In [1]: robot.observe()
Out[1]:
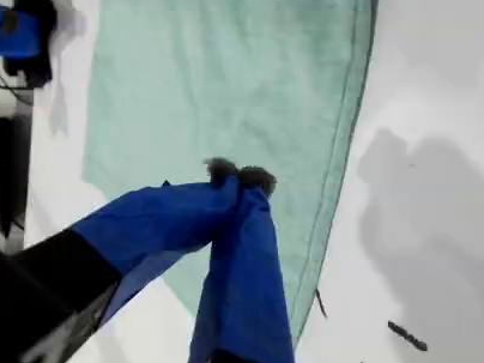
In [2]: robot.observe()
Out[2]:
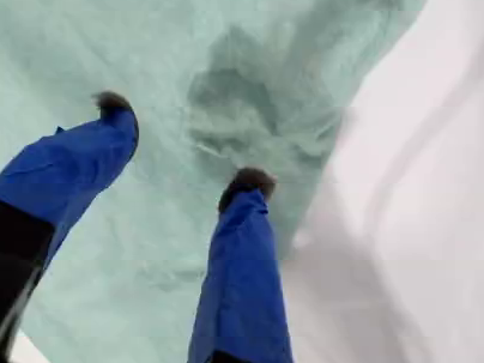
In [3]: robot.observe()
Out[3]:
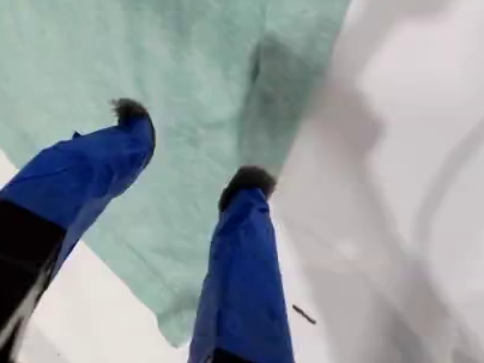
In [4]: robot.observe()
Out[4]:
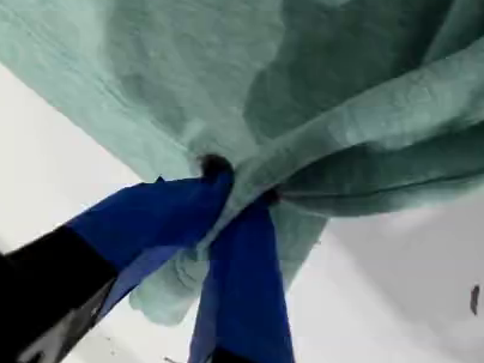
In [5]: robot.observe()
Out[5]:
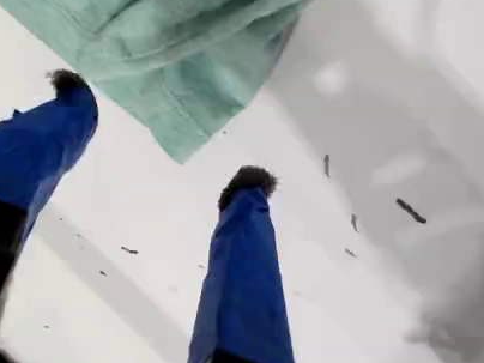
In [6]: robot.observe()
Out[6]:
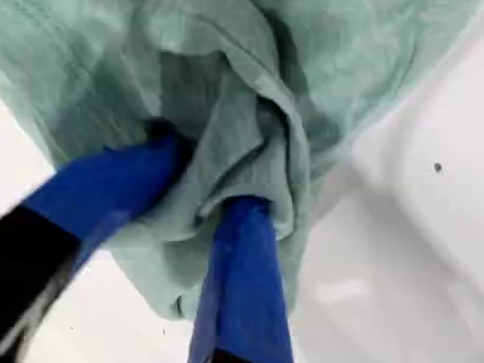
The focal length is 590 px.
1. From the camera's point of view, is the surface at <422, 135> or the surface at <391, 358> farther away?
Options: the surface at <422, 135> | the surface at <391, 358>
the surface at <391, 358>
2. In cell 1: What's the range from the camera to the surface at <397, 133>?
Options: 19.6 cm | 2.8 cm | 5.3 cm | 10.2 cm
19.6 cm
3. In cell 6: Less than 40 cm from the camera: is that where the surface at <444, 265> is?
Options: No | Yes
Yes
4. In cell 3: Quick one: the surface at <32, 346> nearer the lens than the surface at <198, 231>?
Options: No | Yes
No
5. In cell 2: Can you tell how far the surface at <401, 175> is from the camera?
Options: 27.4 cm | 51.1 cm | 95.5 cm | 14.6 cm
27.4 cm
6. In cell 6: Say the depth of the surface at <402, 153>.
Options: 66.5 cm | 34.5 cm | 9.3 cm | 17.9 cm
17.9 cm
